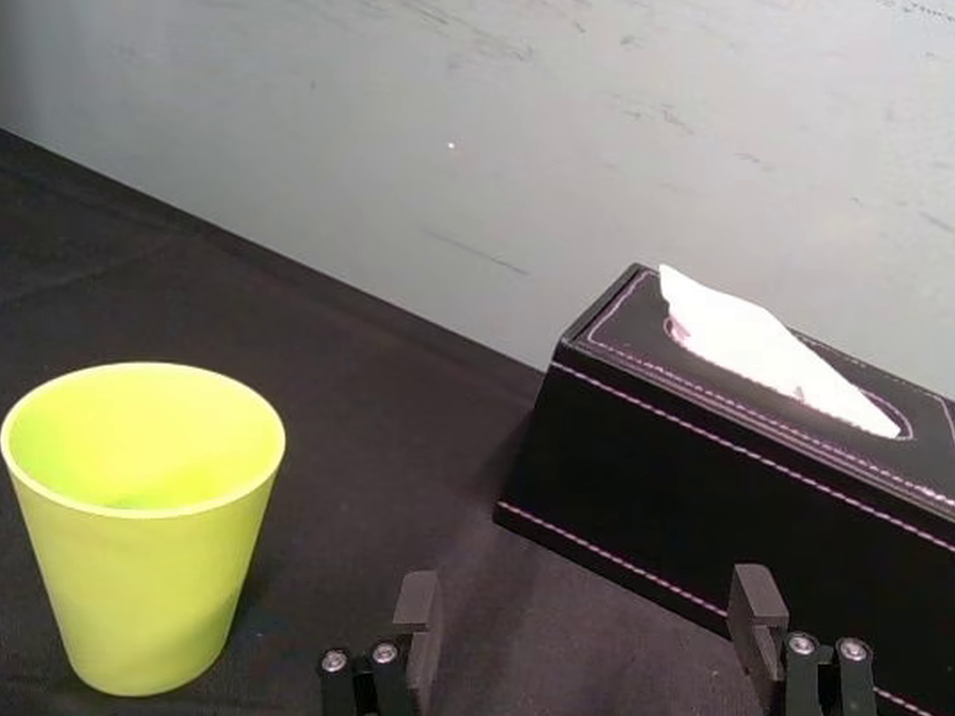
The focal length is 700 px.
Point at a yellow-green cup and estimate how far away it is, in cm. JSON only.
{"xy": [145, 517], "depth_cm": 15.4}
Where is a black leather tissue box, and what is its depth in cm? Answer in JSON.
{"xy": [802, 517], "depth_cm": 26.0}
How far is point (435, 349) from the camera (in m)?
0.423
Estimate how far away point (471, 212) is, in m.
0.684
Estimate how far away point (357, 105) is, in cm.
67.8
